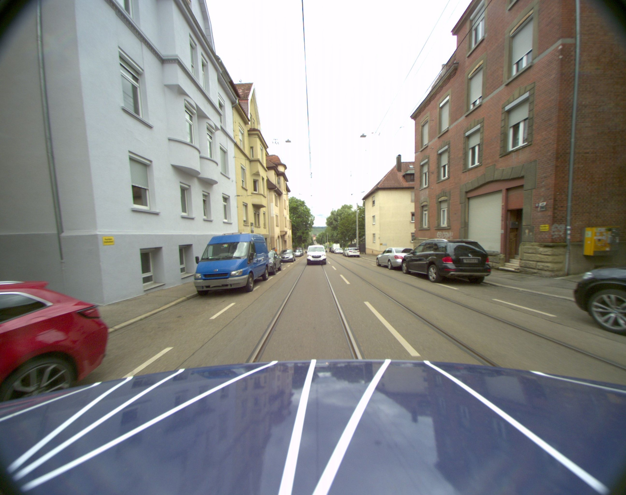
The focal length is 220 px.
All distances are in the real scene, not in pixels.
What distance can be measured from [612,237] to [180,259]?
56.9 feet

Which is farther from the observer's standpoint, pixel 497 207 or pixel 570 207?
pixel 497 207

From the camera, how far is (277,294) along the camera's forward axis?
318 inches

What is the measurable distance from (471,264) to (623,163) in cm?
661

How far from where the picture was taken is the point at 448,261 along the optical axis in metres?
8.14

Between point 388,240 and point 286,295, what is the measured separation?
993 inches

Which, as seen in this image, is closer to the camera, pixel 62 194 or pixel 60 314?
pixel 60 314

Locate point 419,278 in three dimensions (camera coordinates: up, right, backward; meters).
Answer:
(-1.43, 5.36, -11.17)

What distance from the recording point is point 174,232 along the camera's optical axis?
9.50 m

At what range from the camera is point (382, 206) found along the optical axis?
30002 mm

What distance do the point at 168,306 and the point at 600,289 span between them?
9941 millimetres

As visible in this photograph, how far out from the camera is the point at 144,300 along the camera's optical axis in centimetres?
736

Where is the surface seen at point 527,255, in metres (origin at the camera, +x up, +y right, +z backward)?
(-0.22, 8.86, -9.12)

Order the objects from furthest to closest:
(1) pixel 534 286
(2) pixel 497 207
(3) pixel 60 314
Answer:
(2) pixel 497 207
(1) pixel 534 286
(3) pixel 60 314

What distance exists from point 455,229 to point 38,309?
54.8ft

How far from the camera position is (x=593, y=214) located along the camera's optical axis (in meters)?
8.14

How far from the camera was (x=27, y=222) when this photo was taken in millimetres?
6040

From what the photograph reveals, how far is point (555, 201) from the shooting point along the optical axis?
26.5 ft

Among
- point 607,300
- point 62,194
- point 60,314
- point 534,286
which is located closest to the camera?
point 60,314

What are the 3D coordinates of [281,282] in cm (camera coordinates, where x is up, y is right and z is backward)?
(-162, -165, -1095)

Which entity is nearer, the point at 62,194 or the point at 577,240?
the point at 62,194

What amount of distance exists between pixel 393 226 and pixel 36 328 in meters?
31.4

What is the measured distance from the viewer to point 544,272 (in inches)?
334
